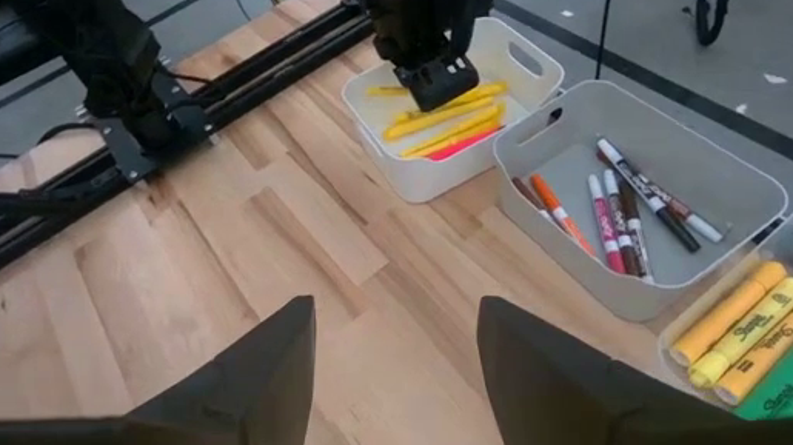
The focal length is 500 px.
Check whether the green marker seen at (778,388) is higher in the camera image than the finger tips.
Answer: Nope.
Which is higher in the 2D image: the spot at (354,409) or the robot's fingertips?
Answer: The robot's fingertips are higher in the 2D image.
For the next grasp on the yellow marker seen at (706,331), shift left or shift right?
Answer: It's right for the yellow marker seen at (706,331).
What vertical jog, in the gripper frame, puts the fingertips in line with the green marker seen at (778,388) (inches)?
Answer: It's 6.7 inches down.
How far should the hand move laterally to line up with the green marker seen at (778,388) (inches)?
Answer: My estimate is 11.3 inches to the right.
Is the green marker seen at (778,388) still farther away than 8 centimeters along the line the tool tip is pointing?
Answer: Yep.
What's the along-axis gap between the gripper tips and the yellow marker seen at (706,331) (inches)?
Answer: Still 9.3 inches.
